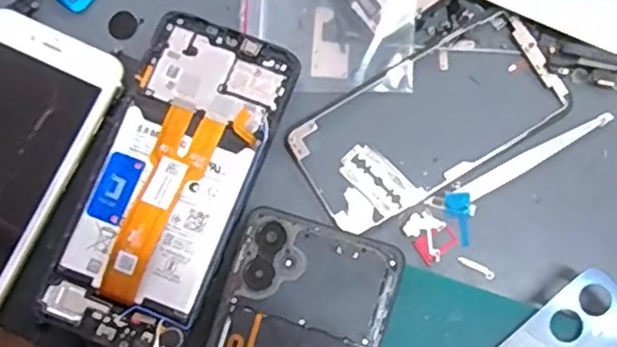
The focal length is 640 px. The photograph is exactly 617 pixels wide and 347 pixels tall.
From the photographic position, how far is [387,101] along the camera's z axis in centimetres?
33.5

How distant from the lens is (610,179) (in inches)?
12.67

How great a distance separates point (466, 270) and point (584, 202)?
70 millimetres

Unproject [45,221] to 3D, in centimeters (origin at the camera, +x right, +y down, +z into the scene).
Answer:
(-12.7, 2.4, 31.1)

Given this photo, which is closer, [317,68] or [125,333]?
[125,333]

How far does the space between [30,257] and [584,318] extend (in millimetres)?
264

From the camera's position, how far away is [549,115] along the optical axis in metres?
0.329

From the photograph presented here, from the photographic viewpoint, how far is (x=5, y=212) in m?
0.311

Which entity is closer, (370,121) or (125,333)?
(125,333)

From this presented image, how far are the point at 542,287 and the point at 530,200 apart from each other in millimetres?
44

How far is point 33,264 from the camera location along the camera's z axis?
1.014 ft

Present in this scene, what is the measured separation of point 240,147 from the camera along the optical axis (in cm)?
31.3

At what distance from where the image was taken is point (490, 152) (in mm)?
327

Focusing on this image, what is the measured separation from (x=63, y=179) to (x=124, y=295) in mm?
66

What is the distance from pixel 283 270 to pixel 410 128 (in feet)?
0.335

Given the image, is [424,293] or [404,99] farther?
[404,99]

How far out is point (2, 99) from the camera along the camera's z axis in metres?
0.326

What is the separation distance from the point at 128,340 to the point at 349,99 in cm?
16.1

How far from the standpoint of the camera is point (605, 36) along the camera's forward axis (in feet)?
1.091

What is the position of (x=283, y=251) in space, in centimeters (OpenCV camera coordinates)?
(-1.2, 3.7, 29.6)

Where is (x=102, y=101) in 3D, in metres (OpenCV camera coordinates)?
(-0.101, -0.035, 0.321)
